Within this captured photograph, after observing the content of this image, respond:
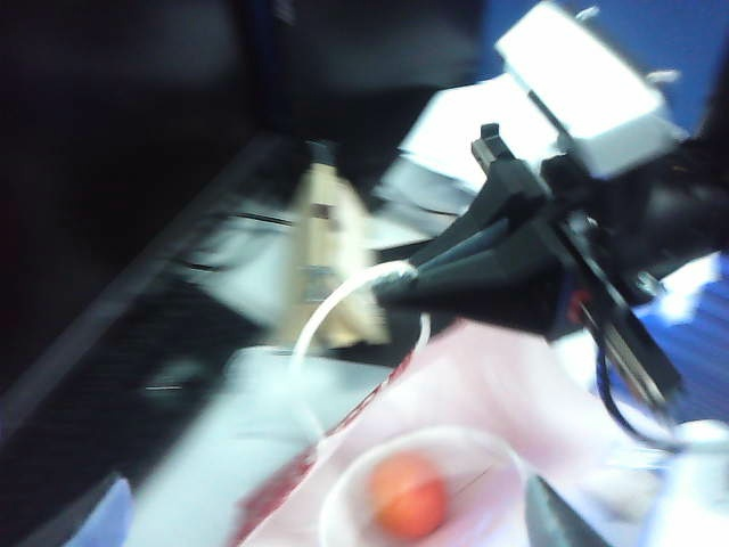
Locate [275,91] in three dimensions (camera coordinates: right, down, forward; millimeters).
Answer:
(-119, -219, 621)

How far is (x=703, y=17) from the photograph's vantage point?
2.031 ft

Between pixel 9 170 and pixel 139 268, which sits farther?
pixel 139 268

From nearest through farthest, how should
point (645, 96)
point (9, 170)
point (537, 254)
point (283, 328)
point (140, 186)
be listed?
point (645, 96) → point (537, 254) → point (9, 170) → point (140, 186) → point (283, 328)

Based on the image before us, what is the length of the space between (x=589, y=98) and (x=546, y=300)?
0.09m

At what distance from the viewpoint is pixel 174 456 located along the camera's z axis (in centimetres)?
56.3

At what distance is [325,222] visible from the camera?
0.58m

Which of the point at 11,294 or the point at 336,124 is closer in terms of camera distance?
the point at 11,294

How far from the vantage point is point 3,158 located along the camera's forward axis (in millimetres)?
363

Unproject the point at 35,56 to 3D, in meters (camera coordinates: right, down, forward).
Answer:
(-0.234, -0.151, 0.358)

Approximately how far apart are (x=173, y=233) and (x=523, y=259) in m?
0.45

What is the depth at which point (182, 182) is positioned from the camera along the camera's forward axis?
21.63 inches

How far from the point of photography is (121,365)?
0.58 metres

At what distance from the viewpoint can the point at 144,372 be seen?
0.57 metres

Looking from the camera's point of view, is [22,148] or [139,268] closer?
[22,148]

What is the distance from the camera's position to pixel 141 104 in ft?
1.52

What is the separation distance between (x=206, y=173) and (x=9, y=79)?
0.24m

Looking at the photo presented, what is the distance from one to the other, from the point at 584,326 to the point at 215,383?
1.487 feet

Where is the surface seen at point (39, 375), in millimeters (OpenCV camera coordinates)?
(-295, 89, 458)

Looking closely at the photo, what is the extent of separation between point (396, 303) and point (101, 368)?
470 millimetres

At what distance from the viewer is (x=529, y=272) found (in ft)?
0.69

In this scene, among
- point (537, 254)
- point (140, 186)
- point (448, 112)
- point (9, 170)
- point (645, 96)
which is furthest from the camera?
point (448, 112)

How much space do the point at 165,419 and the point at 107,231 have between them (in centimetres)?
20.8
